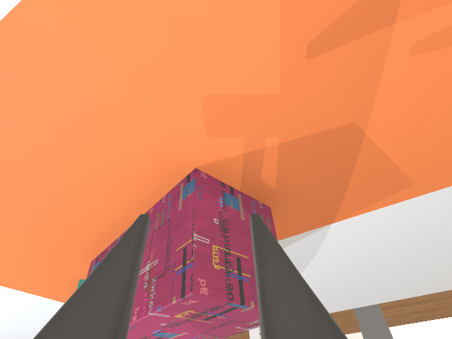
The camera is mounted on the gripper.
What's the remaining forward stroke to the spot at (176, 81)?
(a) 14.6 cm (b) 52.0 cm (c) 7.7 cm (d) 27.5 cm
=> c
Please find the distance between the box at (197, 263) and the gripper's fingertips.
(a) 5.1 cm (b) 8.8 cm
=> a
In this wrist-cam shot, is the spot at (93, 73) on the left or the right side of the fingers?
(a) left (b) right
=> a
